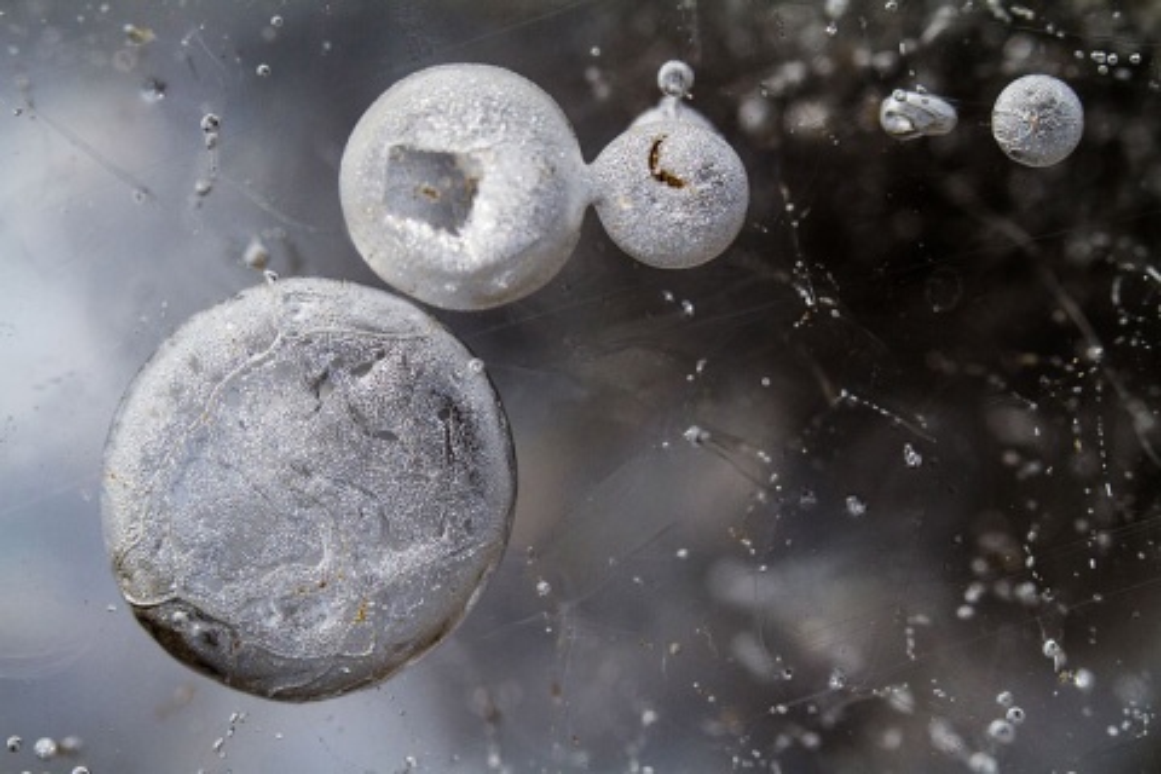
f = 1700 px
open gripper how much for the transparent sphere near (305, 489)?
1.5 cm.
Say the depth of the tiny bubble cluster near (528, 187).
5.9 cm.
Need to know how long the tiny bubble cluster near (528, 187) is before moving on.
1.4 cm.
